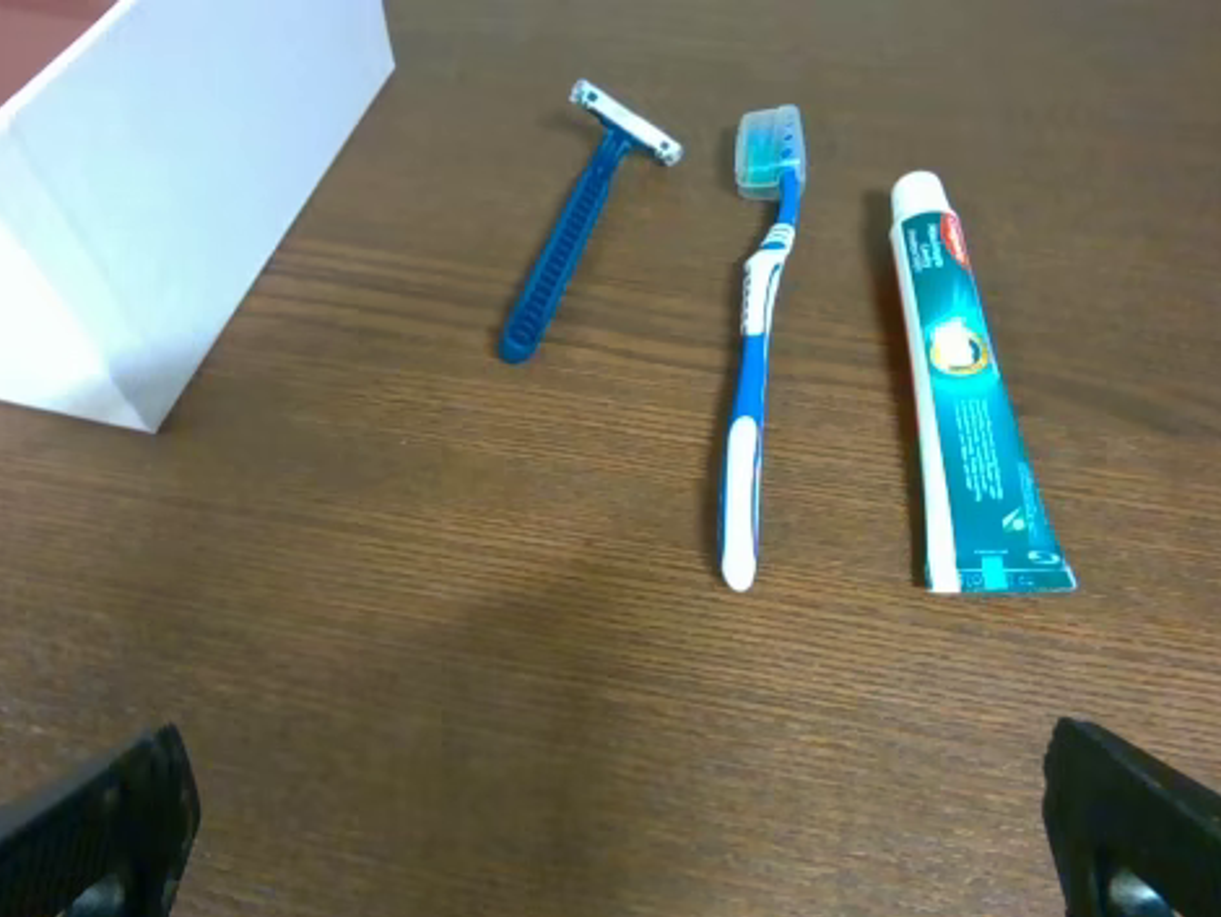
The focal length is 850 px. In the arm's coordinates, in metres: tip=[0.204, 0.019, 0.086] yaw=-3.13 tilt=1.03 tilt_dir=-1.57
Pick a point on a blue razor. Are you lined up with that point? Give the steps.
Blue razor: at (627, 133)
Where the gripper would land, going straight down: (594, 897)
Offset right in the image: about 0.008 m
Offset up in the image: about 0.242 m
Image right, in the arm's axes = (cos(yaw), sin(yaw)) = (cos(-3.13), sin(-3.13)) = (-1.000, -0.012)
Image up, in the arm's axes = (-sin(yaw), cos(yaw)) = (0.012, -1.000)
Move = offset right * image right + offset up * image up = 0.008 * (-1.000, -0.012) + 0.242 * (0.012, -1.000) = (-0.005, -0.242) m
New position = tip + move = (0.204, 0.019) + (-0.005, -0.242) = (0.199, -0.223) m
Distance to move = sqrt((-0.005)^2 + (-0.242)^2) = 0.242 m
Lined up (within 0.02 m)? 0.242 >= 0.02, so no
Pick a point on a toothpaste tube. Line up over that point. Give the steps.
Toothpaste tube: at (991, 544)
Where the gripper would land, going straight down: (594, 897)
Offset right in the image: about 0.098 m
Offset up in the image: about 0.079 m
Image right, in the arm's axes = (cos(yaw), sin(yaw)) = (cos(-3.13), sin(-3.13)) = (-1.000, -0.012)
Image up, in the arm's axes = (-sin(yaw), cos(yaw)) = (0.012, -1.000)
Move = offset right * image right + offset up * image up = 0.098 * (-1.000, -0.012) + 0.079 * (0.012, -1.000) = (-0.097, -0.080) m
New position = tip + move = (0.204, 0.019) + (-0.097, -0.080) = (0.107, -0.061) m
Distance to move = sqrt((-0.097)^2 + (-0.080)^2) = 0.126 m
Lined up before moving (within 0.02 m)? 0.126 >= 0.02, so no
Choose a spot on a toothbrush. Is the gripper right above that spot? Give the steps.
Toothbrush: at (772, 128)
Where the gripper would land, going straight down: (594, 897)
Offset right in the image: about 0.060 m
Offset up in the image: about 0.245 m
Image right, in the arm's axes = (cos(yaw), sin(yaw)) = (cos(-3.13), sin(-3.13)) = (-1.000, -0.012)
Image up, in the arm's axes = (-sin(yaw), cos(yaw)) = (0.012, -1.000)
Move = offset right * image right + offset up * image up = 0.060 * (-1.000, -0.012) + 0.245 * (0.012, -1.000) = (-0.057, -0.246) m
New position = tip + move = (0.204, 0.019) + (-0.057, -0.246) = (0.147, -0.227) m
Distance to move = sqrt((-0.057)^2 + (-0.246)^2) = 0.253 m
Lined up (within 0.02 m)? 0.253 >= 0.02, so no
